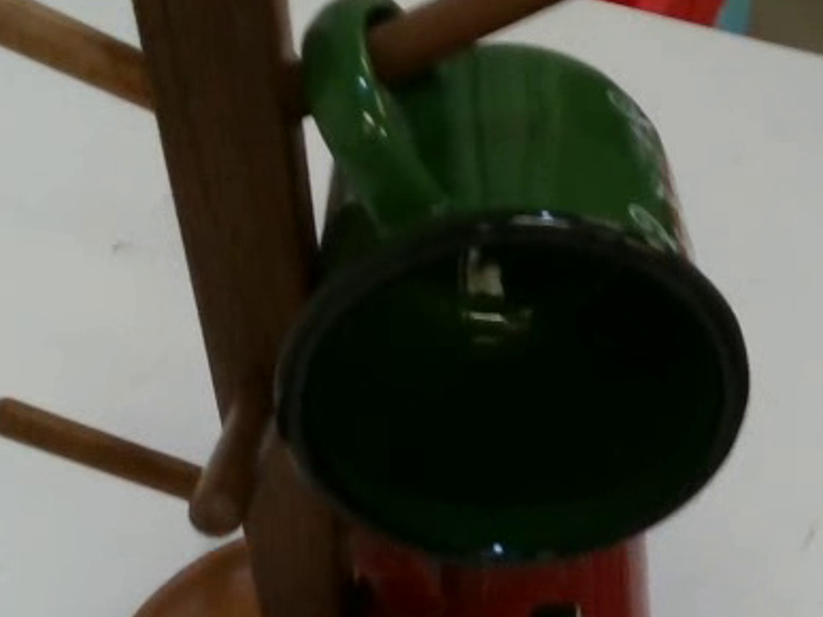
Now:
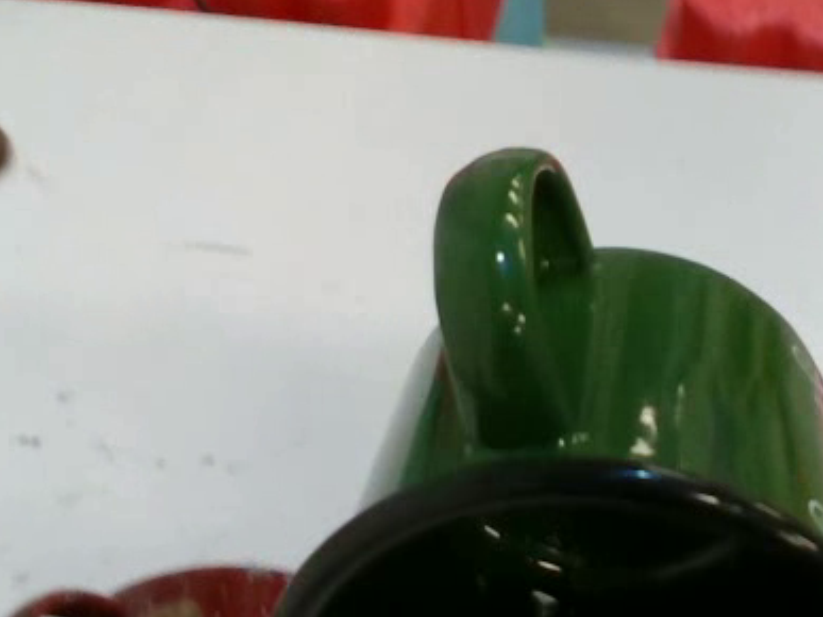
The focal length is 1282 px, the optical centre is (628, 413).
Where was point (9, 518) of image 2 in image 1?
hidden
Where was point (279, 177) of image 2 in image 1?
hidden
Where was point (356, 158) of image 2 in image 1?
hidden
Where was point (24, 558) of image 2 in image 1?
hidden
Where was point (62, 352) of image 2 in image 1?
hidden
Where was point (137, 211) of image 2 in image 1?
hidden
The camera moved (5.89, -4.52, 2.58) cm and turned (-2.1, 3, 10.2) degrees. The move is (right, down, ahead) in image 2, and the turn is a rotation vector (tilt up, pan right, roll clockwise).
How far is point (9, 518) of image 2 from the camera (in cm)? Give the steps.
In image 1: hidden, so can't triangulate
Depth by eye ≈ 49.2 cm
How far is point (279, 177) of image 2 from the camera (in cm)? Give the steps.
In image 1: hidden, so can't triangulate
Depth by eye ≈ 61.0 cm
